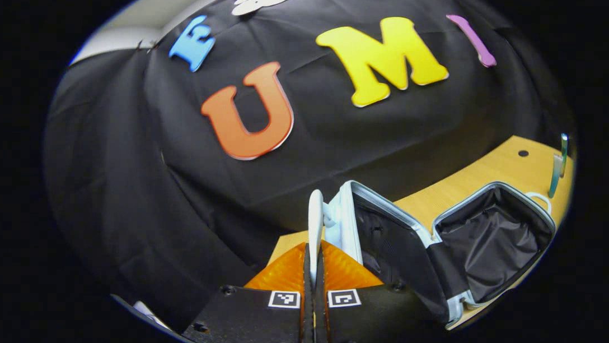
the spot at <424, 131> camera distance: 423 millimetres
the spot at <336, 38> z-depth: 374 millimetres
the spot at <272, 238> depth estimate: 633 millimetres
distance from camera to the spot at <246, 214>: 609 millimetres
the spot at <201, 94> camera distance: 494 millimetres
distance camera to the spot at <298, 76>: 440 millimetres
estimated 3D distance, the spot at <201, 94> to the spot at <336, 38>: 491 millimetres
